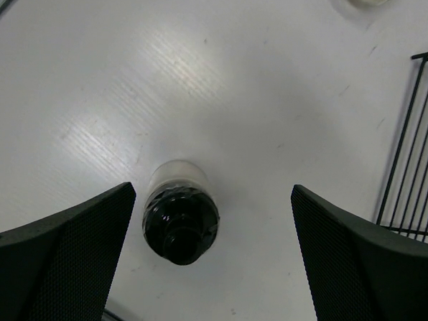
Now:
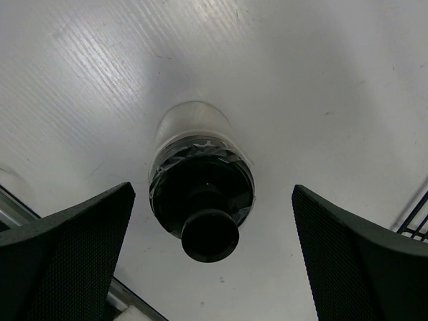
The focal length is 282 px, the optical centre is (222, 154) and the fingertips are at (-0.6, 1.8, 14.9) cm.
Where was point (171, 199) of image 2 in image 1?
[158, 230]
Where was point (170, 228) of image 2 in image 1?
[162, 253]
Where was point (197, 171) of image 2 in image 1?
[171, 206]
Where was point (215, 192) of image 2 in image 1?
[186, 218]
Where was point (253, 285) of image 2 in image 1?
[263, 311]
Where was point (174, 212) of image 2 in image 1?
[161, 239]
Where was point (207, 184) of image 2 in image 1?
[182, 214]
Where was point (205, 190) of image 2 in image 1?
[180, 218]
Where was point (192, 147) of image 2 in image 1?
[165, 190]
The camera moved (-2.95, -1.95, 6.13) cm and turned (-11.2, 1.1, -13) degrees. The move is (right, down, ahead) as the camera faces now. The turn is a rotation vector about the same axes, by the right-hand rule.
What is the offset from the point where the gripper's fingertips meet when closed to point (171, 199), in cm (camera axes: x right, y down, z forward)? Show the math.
Match in image 1: (158, 230)
Lens distortion: small
Without the rotation = (158, 230) rotated by (11.2, -1.1, 13) degrees = (145, 157)
Parallax in y = 157 - 199 = -42 px
Pixels from centre = 157 - 154 = 3 px
Depth = (focal length · move down - pixels from centre · move ahead) / parallax = (282 · (-1.95) - 3 · 6.13) / (-42) = (-549.9 - 18.39) / (-42) = -568.29 / (-42) = 13.5 cm
Right of the camera = (x - centre x) · depth / focal length = (171 - 222) · 13.5 / 282 = -2.4 cm
Down from the camera = (y - centre y) · depth / focal length = (199 - 154) · 13.5 / 282 = 2.2 cm
From the fingertips = (right, down, depth) - fingertips = (-2.4, 2.2, 13.5) - (-0.6, 1.8, 14.9) = (-1.8, 0.4, -1.4) cm
Between the fingers? yes
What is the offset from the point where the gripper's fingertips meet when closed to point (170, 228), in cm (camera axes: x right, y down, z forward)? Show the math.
Match in image 1: (162, 253)
Lens distortion: small
Without the rotation = (162, 253) rotated by (11.2, -1.1, 13) degrees = (145, 179)
Parallax in y = 179 - 228 = -49 px
Pixels from centre = 179 - 154 = 25 px
Depth = (focal length · move down - pixels from centre · move ahead) / parallax = (282 · (-1.95) - 25 · 6.13) / (-49) = (-549.9 - 153.25) / (-49) = -703.15 / (-49) = 14.3 cm
Right of the camera = (x - centre x) · depth / focal length = (170 - 222) · 14.3 / 282 = -2.6 cm
Down from the camera = (y - centre y) · depth / focal length = (228 - 154) · 14.3 / 282 = 3.8 cm
From the fingertips = (right, down, depth) - fingertips = (-2.6, 3.8, 14.3) - (-0.6, 1.8, 14.9) = (-2.0, 2.0, -0.6) cm
Between the fingers? maybe
